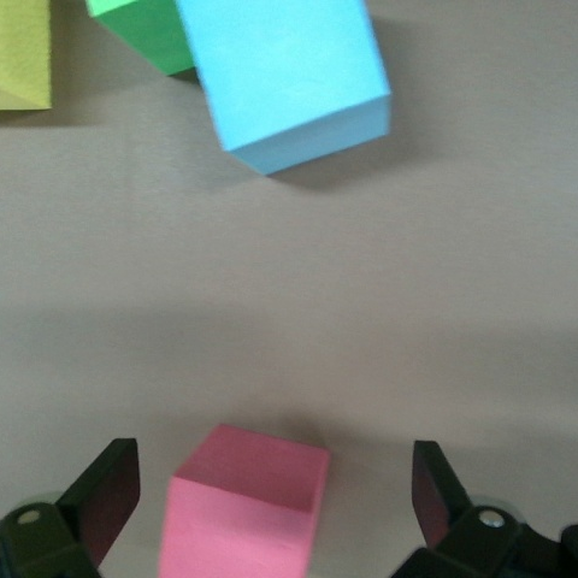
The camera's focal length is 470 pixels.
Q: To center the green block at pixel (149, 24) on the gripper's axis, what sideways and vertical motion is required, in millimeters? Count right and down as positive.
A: -51, -167
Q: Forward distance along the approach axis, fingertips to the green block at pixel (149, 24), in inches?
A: 1.3
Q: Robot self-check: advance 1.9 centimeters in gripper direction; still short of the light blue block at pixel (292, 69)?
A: No.
